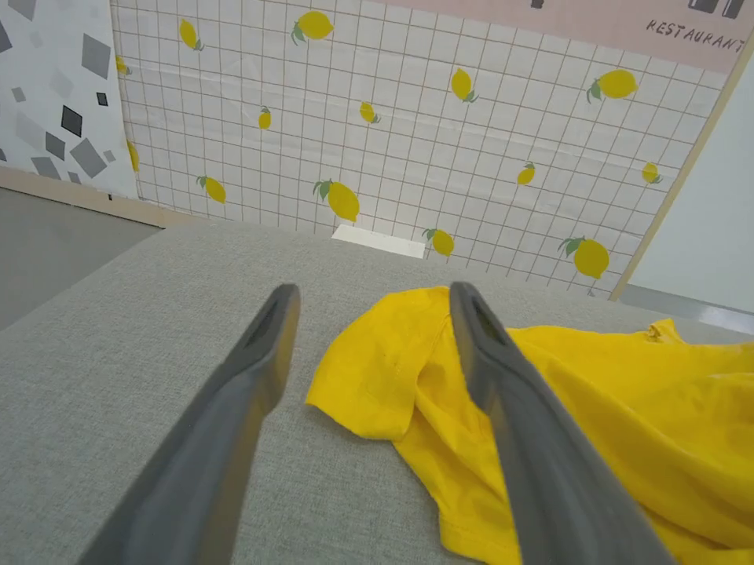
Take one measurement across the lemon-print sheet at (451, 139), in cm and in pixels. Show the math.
Real span ≈ 121.7 cm
Edges: (120, 70), (672, 185)
Apparent span = √((672 - 120)² + (185 - 70)²) = 564 px
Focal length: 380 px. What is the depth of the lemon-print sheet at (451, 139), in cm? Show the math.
Distance = focal length · real span / apparent span = 380 · 121.7 / 564 = 82.0 cm
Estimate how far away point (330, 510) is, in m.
0.179
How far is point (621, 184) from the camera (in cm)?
76.7
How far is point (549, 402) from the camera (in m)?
0.068
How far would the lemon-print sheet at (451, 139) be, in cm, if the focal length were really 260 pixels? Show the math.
Distance = focal length · real span / apparent span = 260 · 121.7 / 564 = 56.1 cm
